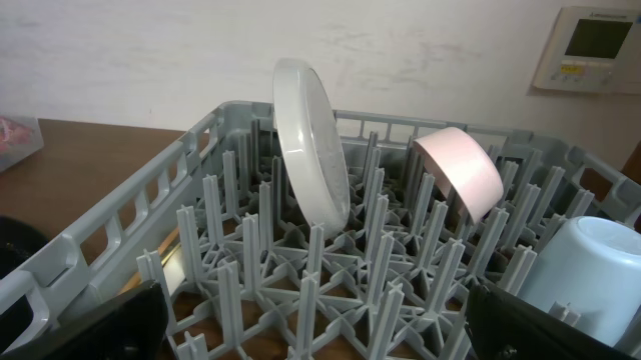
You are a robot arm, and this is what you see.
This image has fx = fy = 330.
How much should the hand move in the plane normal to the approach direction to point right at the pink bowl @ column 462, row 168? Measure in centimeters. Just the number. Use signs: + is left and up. -14.6, -5.6
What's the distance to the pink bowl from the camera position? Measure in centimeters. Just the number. 33.0
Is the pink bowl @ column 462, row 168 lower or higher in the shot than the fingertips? higher
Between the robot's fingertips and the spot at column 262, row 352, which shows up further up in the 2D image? the robot's fingertips
